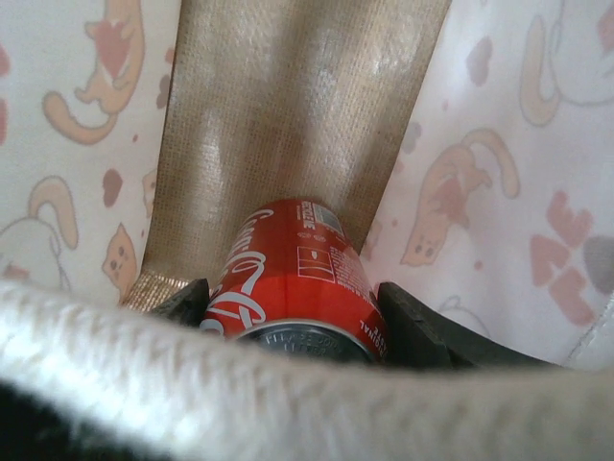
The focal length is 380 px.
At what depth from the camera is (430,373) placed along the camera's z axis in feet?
0.265

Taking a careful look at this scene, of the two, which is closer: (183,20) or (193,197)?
(183,20)

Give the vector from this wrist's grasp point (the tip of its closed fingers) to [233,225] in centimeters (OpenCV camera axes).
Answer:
(-3.6, -2.5, 5.6)

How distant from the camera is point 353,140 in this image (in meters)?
0.191

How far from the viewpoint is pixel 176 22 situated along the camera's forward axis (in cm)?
16.6

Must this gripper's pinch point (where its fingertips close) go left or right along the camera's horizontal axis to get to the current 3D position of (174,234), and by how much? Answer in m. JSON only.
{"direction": "left", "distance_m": 0.069}

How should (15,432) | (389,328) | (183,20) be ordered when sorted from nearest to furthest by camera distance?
1. (15,432)
2. (389,328)
3. (183,20)

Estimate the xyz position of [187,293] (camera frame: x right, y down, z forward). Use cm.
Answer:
(-3.8, 1.9, 12.0)

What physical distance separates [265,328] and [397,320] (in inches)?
1.47

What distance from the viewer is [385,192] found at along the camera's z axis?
7.95 inches

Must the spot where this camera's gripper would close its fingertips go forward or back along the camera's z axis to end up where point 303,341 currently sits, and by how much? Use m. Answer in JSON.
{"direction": "back", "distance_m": 0.048}

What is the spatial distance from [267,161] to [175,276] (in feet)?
0.279

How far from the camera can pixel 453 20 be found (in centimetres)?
17.2

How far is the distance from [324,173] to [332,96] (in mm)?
38

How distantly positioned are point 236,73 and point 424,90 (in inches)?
3.60

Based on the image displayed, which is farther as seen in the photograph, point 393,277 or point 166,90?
point 393,277

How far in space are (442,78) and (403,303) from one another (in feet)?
0.407

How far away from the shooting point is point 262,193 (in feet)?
0.654

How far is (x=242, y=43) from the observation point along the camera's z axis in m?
0.172

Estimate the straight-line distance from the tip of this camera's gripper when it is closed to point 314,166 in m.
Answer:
0.072

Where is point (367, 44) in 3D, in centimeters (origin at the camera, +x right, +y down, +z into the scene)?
(2.9, -8.8, 17.5)

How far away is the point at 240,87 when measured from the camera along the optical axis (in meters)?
0.179

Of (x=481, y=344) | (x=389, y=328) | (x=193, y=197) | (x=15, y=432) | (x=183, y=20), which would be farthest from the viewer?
(x=193, y=197)

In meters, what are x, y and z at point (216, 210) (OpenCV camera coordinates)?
(-0.049, -0.012, 0.202)

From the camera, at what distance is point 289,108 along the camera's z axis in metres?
0.184

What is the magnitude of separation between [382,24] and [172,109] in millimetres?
107

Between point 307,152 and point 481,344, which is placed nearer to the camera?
point 481,344
